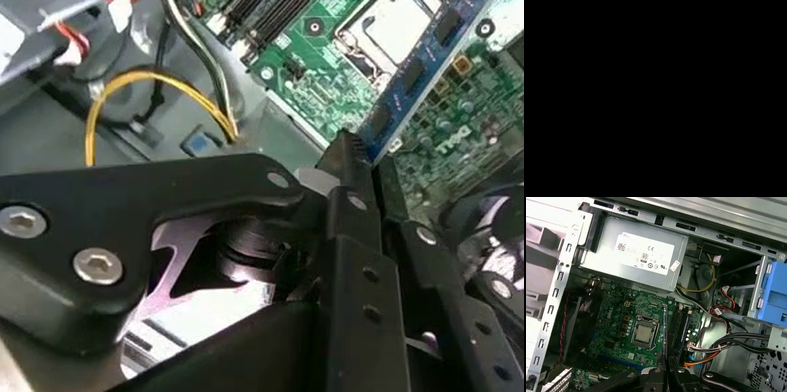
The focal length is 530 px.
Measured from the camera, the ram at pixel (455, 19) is 154 millimetres away.
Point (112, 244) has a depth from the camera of 82 millimetres.
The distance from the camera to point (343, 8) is 323 millimetres.
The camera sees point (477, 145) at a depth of 356 millimetres.
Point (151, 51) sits 363 millimetres from the camera.
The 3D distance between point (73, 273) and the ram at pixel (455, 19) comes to 131 millimetres.
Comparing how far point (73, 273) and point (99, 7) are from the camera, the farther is point (99, 7).
